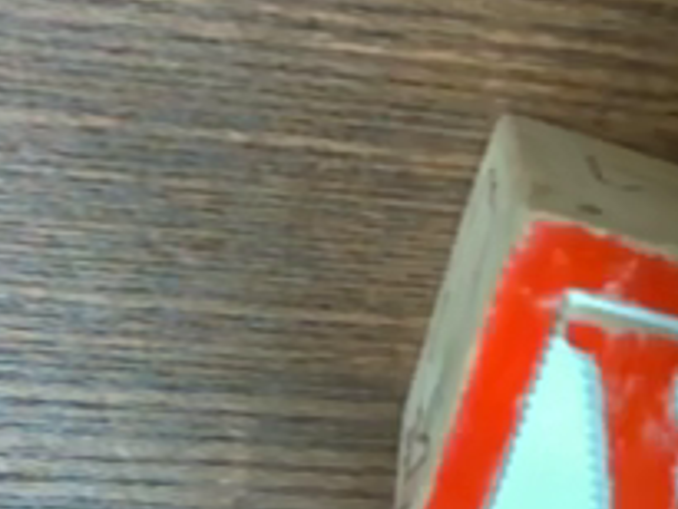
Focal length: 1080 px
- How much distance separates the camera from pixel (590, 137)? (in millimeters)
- 89 mm
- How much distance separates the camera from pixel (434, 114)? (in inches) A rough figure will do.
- 4 in
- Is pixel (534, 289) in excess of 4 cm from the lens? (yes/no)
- Yes
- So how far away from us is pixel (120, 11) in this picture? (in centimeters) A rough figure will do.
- 9 cm
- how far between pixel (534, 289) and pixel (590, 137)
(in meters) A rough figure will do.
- 0.03 m
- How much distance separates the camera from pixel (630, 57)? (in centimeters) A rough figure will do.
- 9 cm
